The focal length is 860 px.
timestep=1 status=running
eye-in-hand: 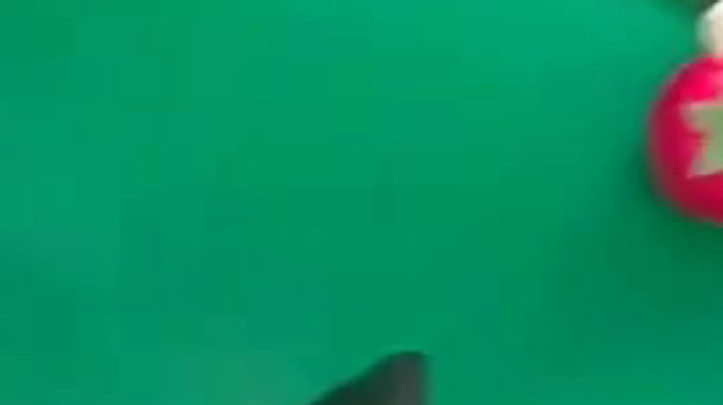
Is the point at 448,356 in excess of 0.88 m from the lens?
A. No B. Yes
A

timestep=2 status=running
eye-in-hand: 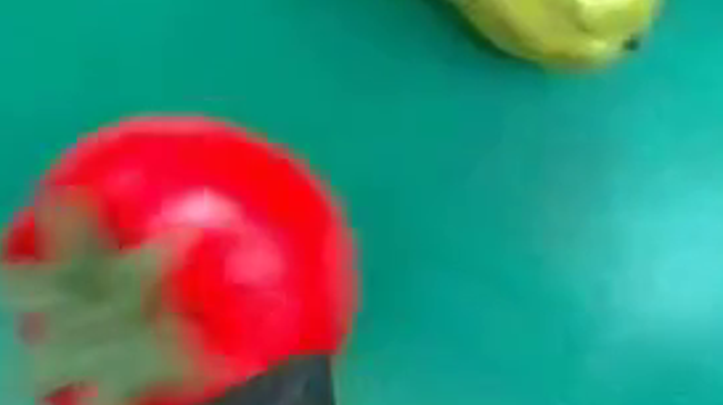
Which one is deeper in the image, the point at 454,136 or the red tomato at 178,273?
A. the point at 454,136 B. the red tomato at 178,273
A

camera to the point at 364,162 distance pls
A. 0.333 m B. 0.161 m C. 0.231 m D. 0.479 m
C

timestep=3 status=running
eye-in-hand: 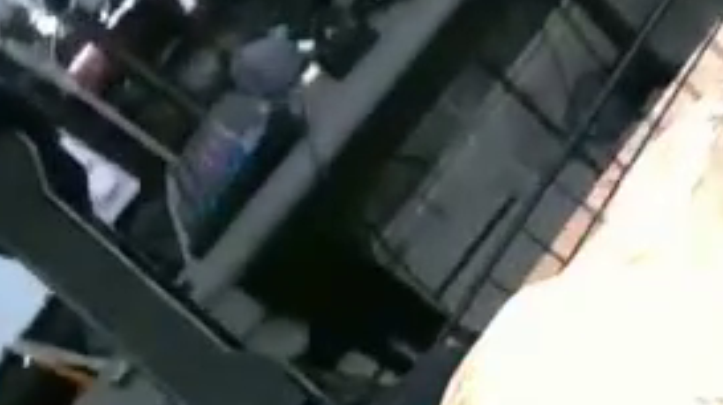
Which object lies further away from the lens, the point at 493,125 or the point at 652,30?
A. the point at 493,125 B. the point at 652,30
A

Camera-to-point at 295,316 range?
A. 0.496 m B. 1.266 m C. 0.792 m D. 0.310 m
C

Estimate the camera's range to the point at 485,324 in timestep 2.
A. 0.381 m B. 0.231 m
B

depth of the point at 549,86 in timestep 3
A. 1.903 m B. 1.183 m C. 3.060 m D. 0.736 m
C

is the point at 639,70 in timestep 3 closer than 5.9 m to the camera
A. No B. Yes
B

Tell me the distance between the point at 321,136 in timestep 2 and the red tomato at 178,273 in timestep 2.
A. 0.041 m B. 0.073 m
B

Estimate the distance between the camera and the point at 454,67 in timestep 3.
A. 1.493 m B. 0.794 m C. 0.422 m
B

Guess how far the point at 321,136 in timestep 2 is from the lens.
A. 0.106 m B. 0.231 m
B

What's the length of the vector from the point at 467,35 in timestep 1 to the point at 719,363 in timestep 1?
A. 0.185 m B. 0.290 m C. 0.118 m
A

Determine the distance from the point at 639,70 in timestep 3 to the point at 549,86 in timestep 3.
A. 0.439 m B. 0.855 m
A

